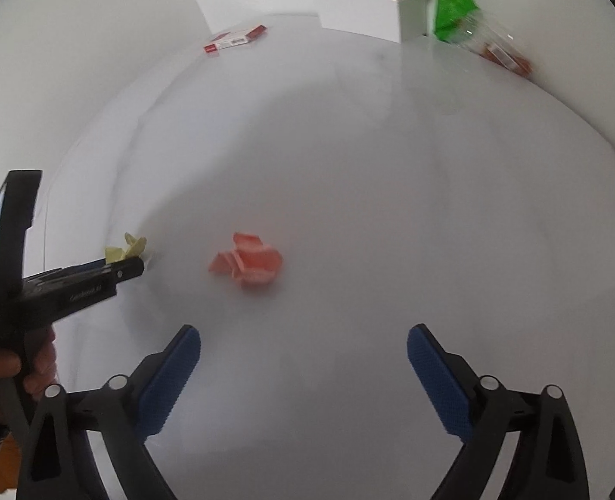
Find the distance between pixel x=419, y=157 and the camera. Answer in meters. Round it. 0.22
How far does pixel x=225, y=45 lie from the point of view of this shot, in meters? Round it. 0.47
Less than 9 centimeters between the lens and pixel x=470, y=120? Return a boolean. false
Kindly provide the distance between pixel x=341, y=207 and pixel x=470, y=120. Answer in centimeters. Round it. 19
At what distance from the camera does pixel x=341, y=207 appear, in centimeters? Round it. 21
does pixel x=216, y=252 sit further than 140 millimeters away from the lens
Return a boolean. true
